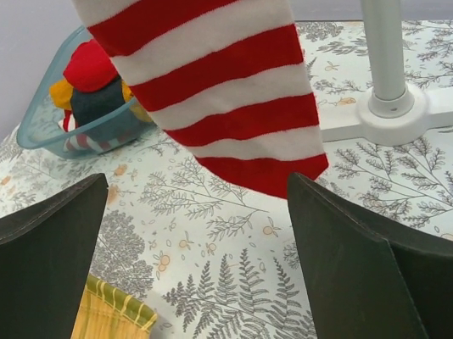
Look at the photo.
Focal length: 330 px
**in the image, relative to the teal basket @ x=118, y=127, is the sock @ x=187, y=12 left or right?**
right

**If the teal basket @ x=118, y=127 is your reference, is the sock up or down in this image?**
up

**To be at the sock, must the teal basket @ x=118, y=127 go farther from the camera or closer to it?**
closer

